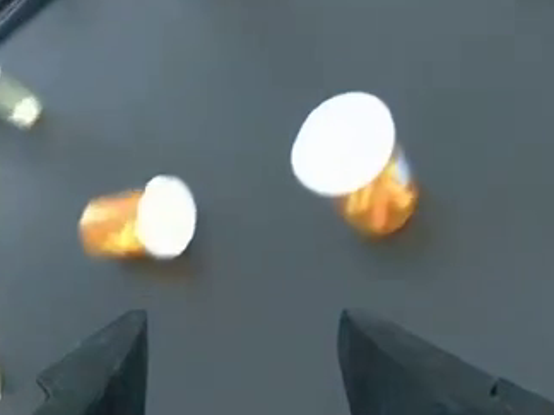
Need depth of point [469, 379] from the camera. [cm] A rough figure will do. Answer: 8
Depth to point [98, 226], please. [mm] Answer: 360
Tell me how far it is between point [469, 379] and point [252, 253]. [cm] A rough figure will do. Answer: 26
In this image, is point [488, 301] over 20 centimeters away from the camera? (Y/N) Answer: Y
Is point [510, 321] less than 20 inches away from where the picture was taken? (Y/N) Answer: Y
